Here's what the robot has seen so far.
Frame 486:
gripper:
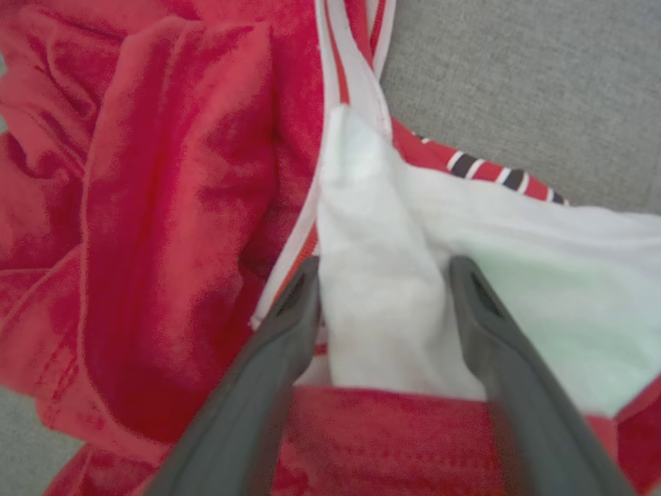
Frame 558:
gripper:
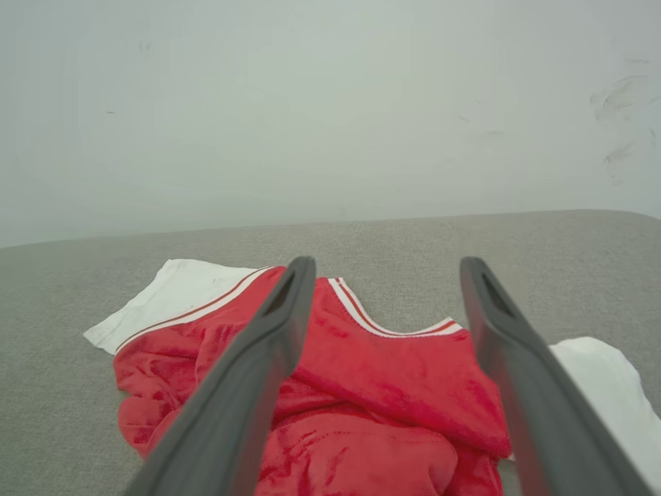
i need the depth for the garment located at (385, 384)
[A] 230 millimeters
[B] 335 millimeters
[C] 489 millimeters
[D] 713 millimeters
A

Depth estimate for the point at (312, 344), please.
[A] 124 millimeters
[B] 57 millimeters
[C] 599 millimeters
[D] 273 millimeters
D

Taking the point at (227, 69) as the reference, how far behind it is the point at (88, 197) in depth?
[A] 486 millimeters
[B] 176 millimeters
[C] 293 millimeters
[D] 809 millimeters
B

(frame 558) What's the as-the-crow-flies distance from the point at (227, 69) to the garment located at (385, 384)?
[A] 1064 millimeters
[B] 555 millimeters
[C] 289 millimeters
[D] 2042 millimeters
B

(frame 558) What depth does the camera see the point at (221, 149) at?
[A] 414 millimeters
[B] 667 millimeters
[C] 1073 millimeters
B

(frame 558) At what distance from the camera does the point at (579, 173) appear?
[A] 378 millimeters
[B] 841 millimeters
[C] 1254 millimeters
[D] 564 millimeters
D

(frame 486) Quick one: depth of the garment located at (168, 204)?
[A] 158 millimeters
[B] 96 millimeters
B

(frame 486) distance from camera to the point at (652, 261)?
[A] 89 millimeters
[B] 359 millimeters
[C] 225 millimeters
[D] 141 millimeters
A

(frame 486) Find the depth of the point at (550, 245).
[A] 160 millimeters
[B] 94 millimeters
B

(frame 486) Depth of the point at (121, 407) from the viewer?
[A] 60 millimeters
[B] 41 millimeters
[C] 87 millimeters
C

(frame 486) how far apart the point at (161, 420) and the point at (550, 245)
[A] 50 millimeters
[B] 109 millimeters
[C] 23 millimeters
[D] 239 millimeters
B

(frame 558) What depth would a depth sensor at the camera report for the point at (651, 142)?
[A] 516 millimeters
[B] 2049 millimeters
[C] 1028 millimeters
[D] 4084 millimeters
A

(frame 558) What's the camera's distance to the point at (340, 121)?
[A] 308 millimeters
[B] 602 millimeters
B

